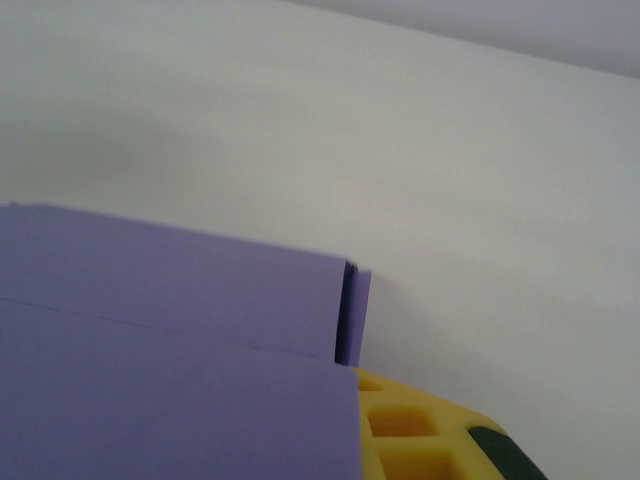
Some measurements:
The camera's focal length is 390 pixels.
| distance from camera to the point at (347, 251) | 8.4 in |
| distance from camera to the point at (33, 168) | 9.3 in |
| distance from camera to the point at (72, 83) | 12.0 in |
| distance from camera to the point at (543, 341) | 7.3 in |
